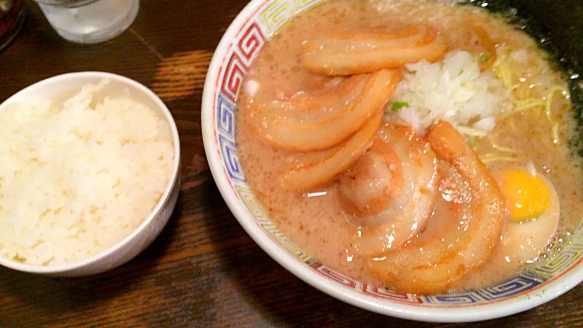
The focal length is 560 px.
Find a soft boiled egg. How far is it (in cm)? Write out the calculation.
Pixel: (527, 215)
Edges: (523, 262), (531, 167)
Size in the image = √((531 − 523)² + (262 − 167)²) = 95 px
True size ≈ 4.8 cm
Distance from the camera = focal length × true size ÷ size in the image = 560 × 4.8 ÷ 95 = 28.3 cm
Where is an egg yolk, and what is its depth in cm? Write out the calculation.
Pixel: (524, 195)
Edges: (505, 172), (540, 214)
Size in the image = √((540 − 505)² + (214 − 172)²) = 55 px
True size ≈ 2.8 cm
Distance from the camera = focal length × true size ÷ size in the image = 560 × 2.8 ÷ 55 = 28.5 cm
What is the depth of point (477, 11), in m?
0.369
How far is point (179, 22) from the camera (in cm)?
38.3
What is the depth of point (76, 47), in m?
0.377
